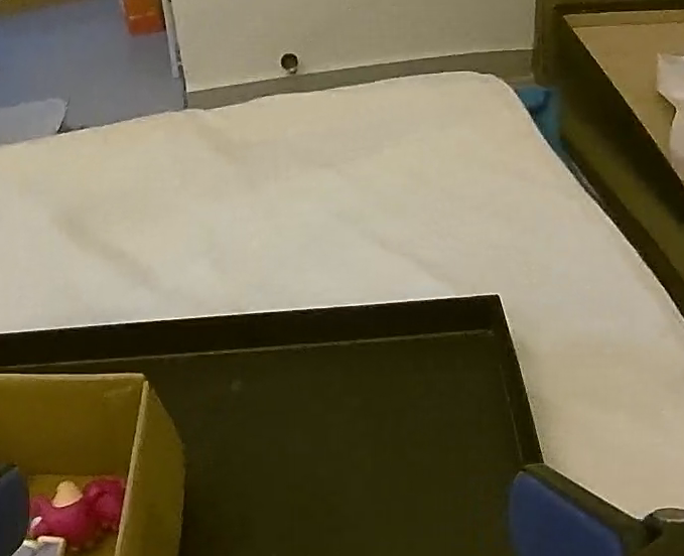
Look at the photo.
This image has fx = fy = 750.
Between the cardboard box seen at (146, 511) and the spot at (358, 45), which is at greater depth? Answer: the spot at (358, 45)
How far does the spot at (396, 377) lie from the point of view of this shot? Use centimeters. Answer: 50.4 cm
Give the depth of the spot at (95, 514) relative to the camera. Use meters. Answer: 0.395 m
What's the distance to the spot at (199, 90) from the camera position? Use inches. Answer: 69.9 in
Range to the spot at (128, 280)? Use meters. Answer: 0.610 m
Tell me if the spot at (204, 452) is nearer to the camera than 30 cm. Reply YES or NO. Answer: NO
